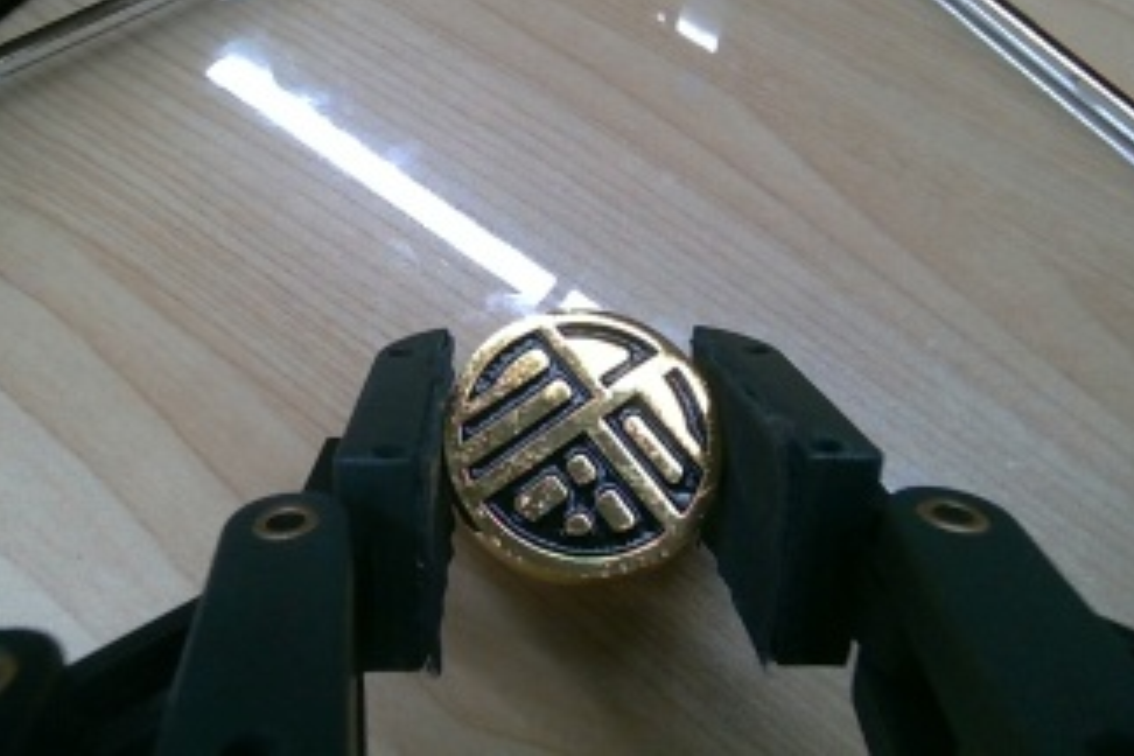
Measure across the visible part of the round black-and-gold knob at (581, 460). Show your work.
Actual size: about 3.0 cm
Opposite edges: (581, 313), (581, 579)
Size in pixels = 579 - 313 = 266 px
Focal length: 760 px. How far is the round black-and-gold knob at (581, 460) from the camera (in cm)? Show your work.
Distance = focal length * actual size / size in pixels = 760 * 3.0 / 266 = 8.6 cm
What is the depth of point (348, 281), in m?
0.130
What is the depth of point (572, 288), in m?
0.129
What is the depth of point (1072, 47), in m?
0.150
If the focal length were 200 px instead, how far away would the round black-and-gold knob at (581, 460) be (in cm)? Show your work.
Distance = focal length * actual size / size in pixels = 200 * 3.0 / 266 = 2.3 cm
